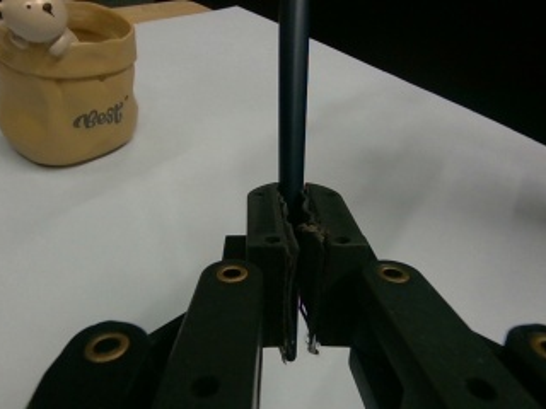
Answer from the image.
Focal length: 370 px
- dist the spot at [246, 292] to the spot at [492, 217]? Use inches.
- Around 12.2 inches
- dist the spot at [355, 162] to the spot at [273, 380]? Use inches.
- Around 8.1 inches
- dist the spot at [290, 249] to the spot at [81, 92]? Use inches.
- Around 7.1 inches
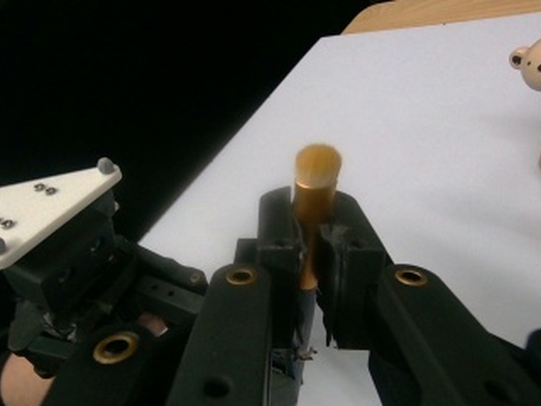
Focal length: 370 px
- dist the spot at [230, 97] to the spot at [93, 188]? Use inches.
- Around 34.7 inches
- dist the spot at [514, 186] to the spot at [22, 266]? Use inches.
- Around 11.0 inches
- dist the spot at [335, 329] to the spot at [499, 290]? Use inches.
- Around 6.7 inches
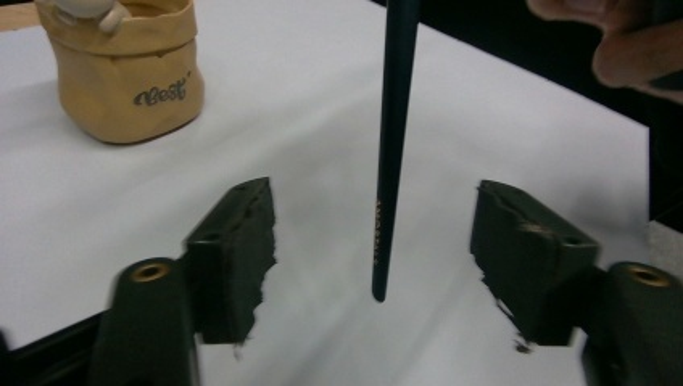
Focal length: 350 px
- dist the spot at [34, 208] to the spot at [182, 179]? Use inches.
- Around 2.9 inches
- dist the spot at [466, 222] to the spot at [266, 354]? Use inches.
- Around 6.1 inches
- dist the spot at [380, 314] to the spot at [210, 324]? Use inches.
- Around 4.8 inches
